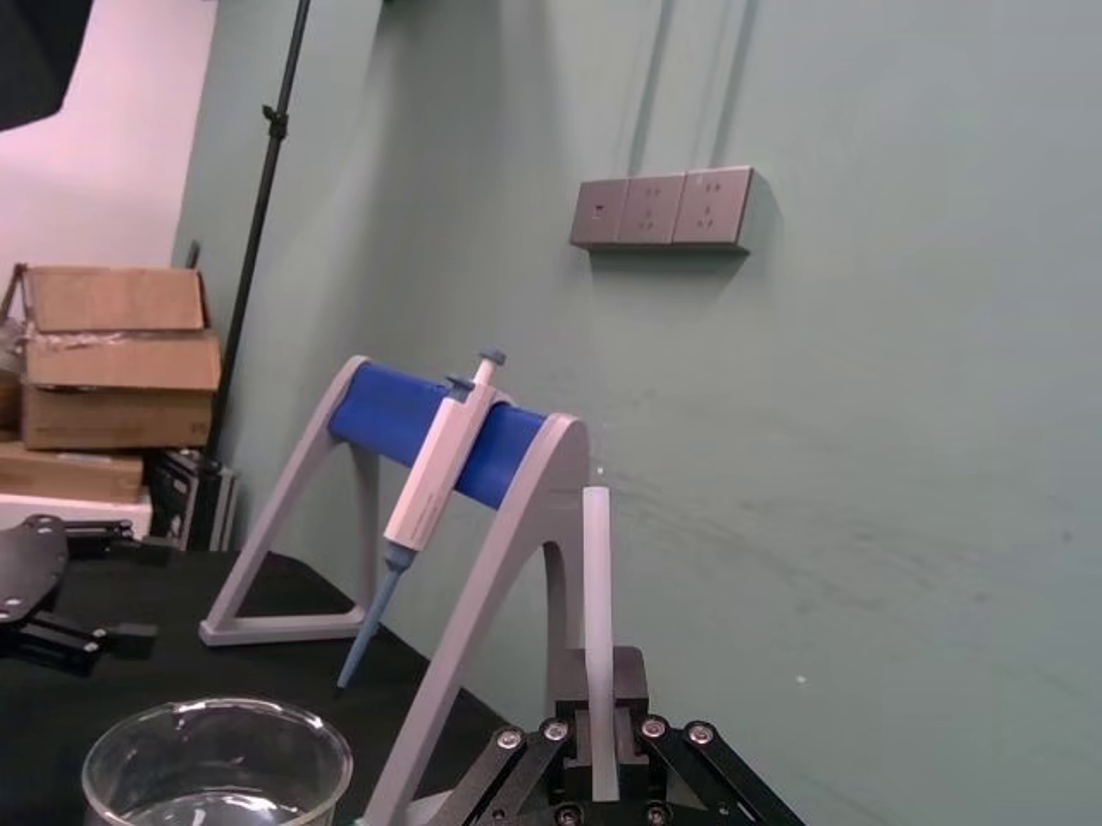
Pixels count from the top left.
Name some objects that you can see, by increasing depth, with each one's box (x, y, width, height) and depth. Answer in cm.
clear glass beaker: [83, 699, 270, 127]; 29.0 cm
blue and white stand: [200, 358, 389, 468]; 42.0 cm
wall power socket: [672, 167, 80, 83]; 77.3 cm
wall power socket: [616, 174, 69, 72]; 83.9 cm
cardboard box: [0, 442, 143, 60]; 157.1 cm
cardboard box: [3, 265, 217, 184]; 162.4 cm
cardboard box: [0, 370, 21, 58]; 183.3 cm

